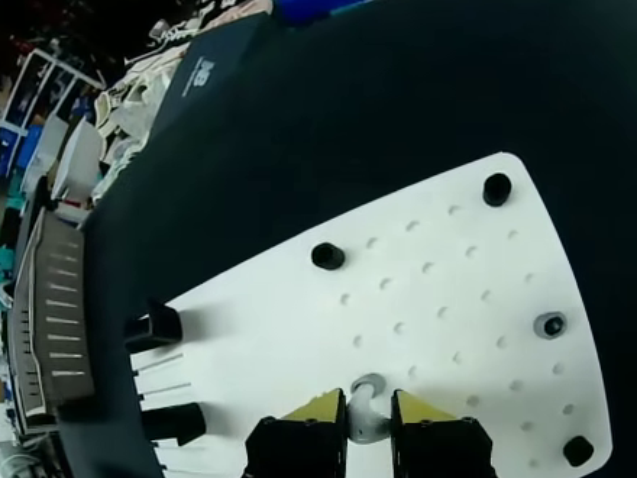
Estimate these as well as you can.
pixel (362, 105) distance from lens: 6.6 in
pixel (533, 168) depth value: 4.6 in
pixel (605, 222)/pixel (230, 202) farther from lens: Pixel (230, 202)
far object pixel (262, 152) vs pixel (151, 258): Pixel (151, 258)
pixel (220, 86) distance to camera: 9.7 in
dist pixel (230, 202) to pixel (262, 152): 1.5 in
